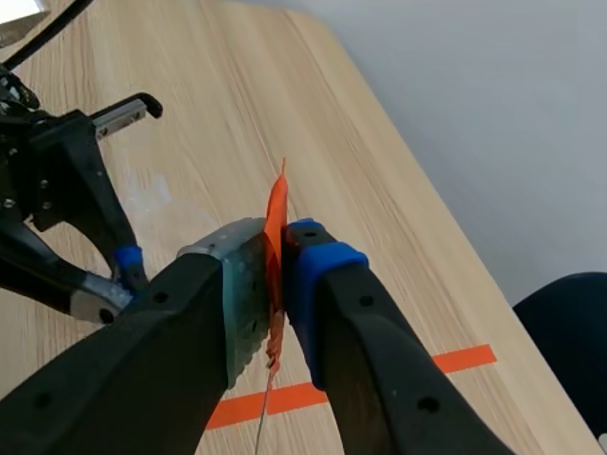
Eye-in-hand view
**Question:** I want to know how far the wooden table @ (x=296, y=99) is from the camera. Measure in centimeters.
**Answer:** roughly 72.7 cm

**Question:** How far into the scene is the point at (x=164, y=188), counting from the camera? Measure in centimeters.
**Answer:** roughly 54.1 cm

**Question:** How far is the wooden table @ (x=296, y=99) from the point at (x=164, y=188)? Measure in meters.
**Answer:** roughly 0.266 m

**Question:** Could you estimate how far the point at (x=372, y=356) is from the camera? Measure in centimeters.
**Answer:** roughly 7.5 cm

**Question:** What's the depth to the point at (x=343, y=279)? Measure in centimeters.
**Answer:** roughly 9.8 cm

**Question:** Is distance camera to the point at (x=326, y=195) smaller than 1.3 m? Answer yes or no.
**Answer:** yes

